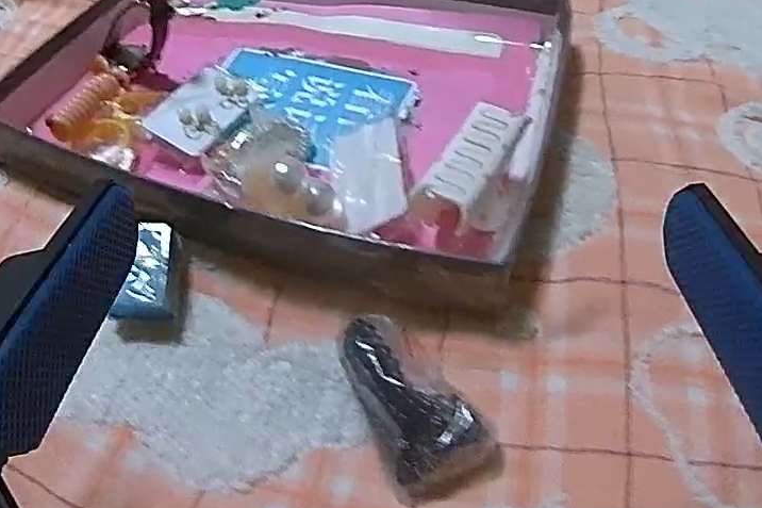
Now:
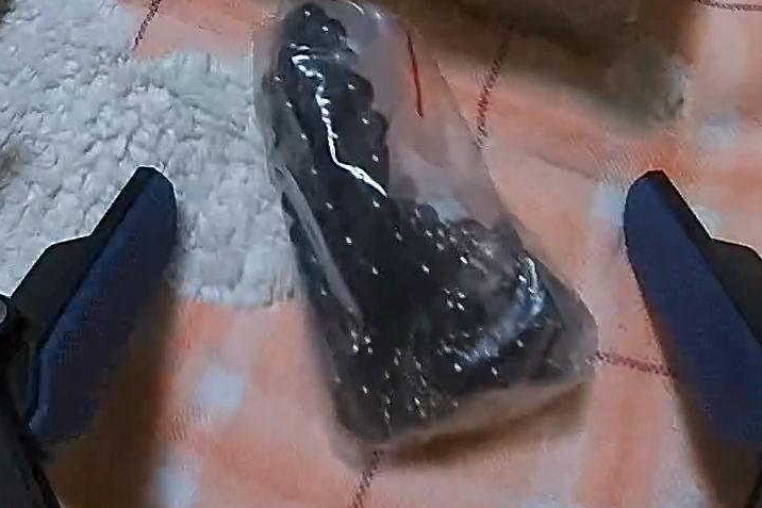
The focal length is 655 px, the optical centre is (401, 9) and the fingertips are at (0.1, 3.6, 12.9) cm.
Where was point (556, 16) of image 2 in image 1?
[467, 306]
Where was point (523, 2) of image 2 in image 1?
[452, 301]
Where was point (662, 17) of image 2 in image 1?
[522, 294]
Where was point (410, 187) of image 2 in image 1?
[413, 385]
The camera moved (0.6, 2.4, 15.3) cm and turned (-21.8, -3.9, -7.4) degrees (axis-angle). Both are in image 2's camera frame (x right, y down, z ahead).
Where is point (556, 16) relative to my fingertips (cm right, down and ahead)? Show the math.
In image 1: (467, 306)
Lens distortion: large, but it has little effect on this depth
With the camera's turn undone = (467, 306) rotated by (21.8, 3.9, 7.4) degrees = (484, 48)
Shift in x = 484 - 556 = -72 px
Pixels from centre = 484 - 401 = 83 px
Depth = (focal length * move right - pixels from centre * move ahead) / shift = (655 * 0.6 - 83 * 15.3) / (-72) = (393 - 1269.9) / (-72) = -876.9 / (-72) = 12.2 cm
Right of the camera = (x - centre x) * depth / focal length = (556 - 401) * 12.2 / 655 = 2.9 cm
Down from the camera = (y - centre y) * depth / focal length = (16 - 9) * 12.2 / 655 = 0.1 cm
From the fingertips = (right, down, depth) - fingertips = (2.9, 0.1, 12.2) - (0.1, 3.6, 12.9) = (2.8, -3.5, -0.7) cm
Is that point where the fingertips would close? no
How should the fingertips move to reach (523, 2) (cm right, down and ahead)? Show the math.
In image 1: (452, 301)
Lens distortion: large, but it has little effect on this depth
With the camera's turn undone = (452, 301) rotated by (21.8, 3.9, 7.4) degrees = (471, 42)
Shift in x = 471 - 523 = -52 px
Pixels from centre = 471 - 401 = 70 px
Depth = (focal length * move right - pixels from centre * move ahead) / shift = (655 * 0.6 - 70 * 15.3) / (-52) = (393 - 1071) / (-52) = -678 / (-52) = 13.0 cm
Right of the camera = (x - centre x) * depth / focal length = (523 - 401) * 13.0 / 655 = 2.4 cm
Down from the camera = (y - centre y) * depth / focal length = (2 - 9) * 13.0 / 655 = -0.1 cm
From the fingertips = (right, down, depth) - fingertips = (2.4, -0.1, 13.0) - (0.1, 3.6, 12.9) = (2.3, -3.7, 0.1) cm
Is that point where the fingertips would close? no
